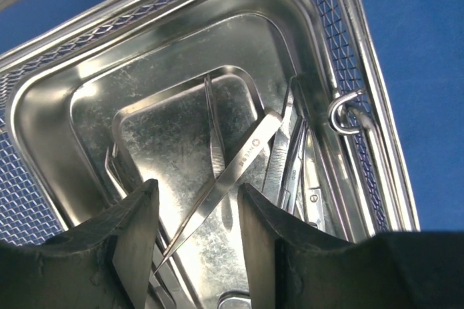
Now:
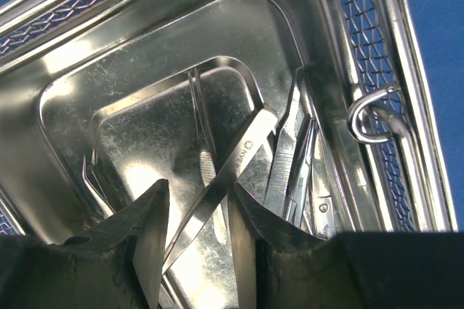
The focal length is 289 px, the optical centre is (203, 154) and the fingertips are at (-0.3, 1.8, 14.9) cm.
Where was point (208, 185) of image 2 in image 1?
[217, 176]
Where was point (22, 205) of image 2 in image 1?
[56, 188]
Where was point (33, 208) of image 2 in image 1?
[63, 191]
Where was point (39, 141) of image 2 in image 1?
[67, 135]
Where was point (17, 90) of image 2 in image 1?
[55, 89]
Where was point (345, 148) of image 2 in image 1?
[332, 146]
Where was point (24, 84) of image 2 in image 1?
[61, 85]
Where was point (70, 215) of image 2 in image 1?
[91, 201]
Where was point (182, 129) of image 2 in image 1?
[192, 127]
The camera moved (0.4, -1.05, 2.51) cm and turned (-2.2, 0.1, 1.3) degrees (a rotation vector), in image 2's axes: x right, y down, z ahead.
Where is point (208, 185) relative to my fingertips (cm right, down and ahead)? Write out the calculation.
Match in image 1: (217, 176)
Lens distortion: small
Corrected for the turn = (217, 176) rotated by (2.2, -0.1, -1.3) degrees = (217, 165)
Parallax in y = 165 − 185 = -20 px
Pixels from centre = 165 − 154 = 11 px
Depth = (focal length × move down − pixels from centre × move ahead) ÷ parallax = (289 × (-1.05) − 11 × 2.51) ÷ (-20) = (-303.45 − 27.61) ÷ (-20) = -331.06 ÷ (-20) = 16.6 cm
Right of the camera = (x − centre x) × depth ÷ focal length = (208 − 203) × 16.6 ÷ 289 = 0.3 cm
Down from the camera = (y − centre y) × depth ÷ focal length = (185 − 154) × 16.6 ÷ 289 = 1.8 cm
Offset = (right, down, depth) − fingertips = (0.3, 1.8, 16.6) − (-0.3, 1.8, 14.9) = (0.6, 0.0, 1.7) cm
Between the fingers? maybe
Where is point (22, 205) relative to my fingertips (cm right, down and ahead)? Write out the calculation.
Match in image 1: (56, 188)
Lens distortion: small
Corrected for the turn = (56, 188) rotated by (2.2, -0.1, -1.3) degrees = (57, 180)
Parallax in x = 57 − 22 = 35 px
Pixels from centre = 57 − 203 = -146 px
Depth = (focal length × move right − pixels from centre × move ahead) ÷ parallax = (289 × 0.4 − (-146) × 2.51) ÷ 35 = (115.6 − (-366.46)) ÷ 35 = 482.06 ÷ 35 = 13.8 cm
Right of the camera = (x − centre x) × depth ÷ focal length = (22 − 203) × 13.8 ÷ 289 = -8.6 cm
Down from the camera = (y − centre y) × depth ÷ focal length = (205 − 154) × 13.8 ÷ 289 = 2.4 cm
Offset = (right, down, depth) − fingertips = (-8.6, 2.4, 13.8) − (-0.3, 1.8, 14.9) = (-8.3, 0.6, -1.1) cm
Between the fingers? no
